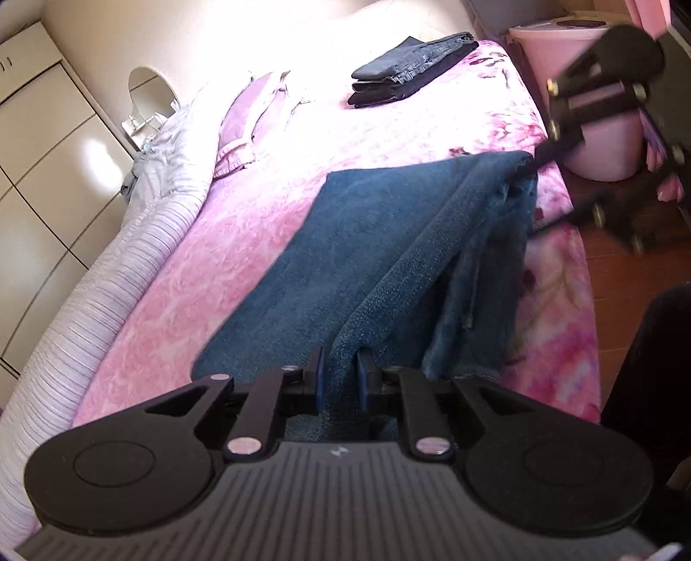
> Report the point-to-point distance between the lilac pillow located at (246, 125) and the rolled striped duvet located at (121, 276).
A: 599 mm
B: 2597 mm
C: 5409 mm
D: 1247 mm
A
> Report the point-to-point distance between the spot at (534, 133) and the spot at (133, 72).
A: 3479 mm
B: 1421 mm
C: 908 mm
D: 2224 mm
D
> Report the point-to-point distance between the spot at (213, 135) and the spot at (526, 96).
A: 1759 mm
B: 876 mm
B
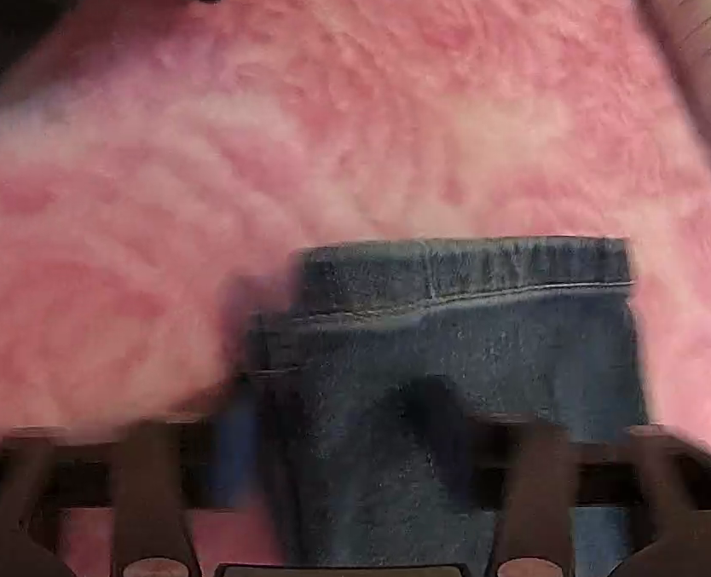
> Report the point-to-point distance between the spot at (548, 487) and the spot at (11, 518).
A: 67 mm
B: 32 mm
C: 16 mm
A
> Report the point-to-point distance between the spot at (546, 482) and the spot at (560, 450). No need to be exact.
12 mm.
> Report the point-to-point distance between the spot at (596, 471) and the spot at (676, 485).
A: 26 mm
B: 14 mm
B
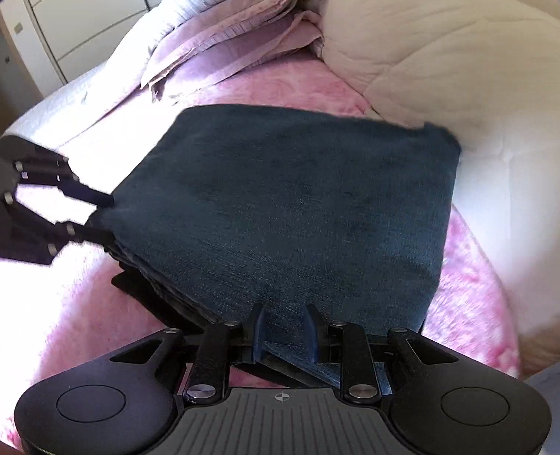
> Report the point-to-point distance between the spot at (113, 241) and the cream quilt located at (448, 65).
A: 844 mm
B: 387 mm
B
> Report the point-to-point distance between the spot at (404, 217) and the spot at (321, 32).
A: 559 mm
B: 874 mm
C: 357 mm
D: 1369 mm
A
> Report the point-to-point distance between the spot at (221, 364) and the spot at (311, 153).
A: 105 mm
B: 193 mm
B
